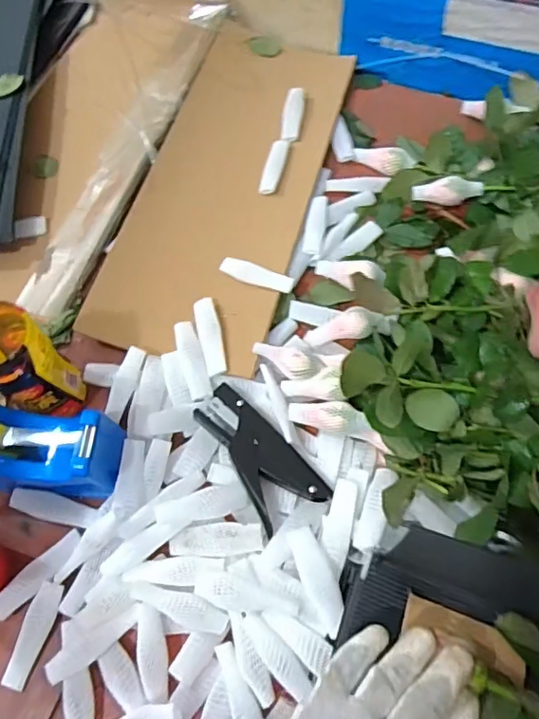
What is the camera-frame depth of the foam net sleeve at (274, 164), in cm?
69.2
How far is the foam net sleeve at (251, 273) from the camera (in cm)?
61.1
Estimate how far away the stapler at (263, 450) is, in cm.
52.0
